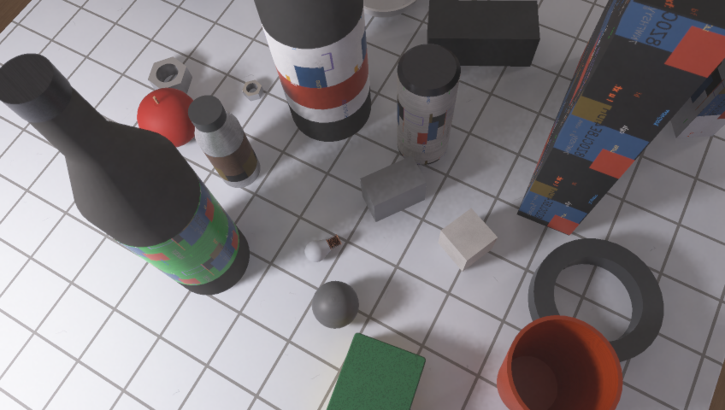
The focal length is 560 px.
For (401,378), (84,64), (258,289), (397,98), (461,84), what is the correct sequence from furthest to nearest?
(84,64) → (461,84) → (258,289) → (397,98) → (401,378)

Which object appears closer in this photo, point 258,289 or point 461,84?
point 258,289

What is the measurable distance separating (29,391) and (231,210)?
246 millimetres

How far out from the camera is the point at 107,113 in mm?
623

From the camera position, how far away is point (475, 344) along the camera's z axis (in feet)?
1.654

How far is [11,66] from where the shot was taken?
0.276 metres

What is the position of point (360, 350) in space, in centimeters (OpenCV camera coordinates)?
(-0.2, 12.3, 47.0)

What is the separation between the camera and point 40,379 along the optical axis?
51.5 cm

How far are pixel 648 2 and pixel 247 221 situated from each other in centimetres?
40.4

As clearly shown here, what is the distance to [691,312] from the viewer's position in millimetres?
504

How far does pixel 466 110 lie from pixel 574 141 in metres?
0.208

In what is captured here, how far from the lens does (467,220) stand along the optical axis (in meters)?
0.511

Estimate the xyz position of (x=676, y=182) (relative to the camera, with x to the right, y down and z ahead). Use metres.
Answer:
(0.313, -0.023, 0.553)

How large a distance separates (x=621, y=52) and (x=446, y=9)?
0.314 metres

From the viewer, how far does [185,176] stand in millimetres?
382

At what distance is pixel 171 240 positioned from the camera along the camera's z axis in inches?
15.79

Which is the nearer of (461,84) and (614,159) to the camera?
(614,159)
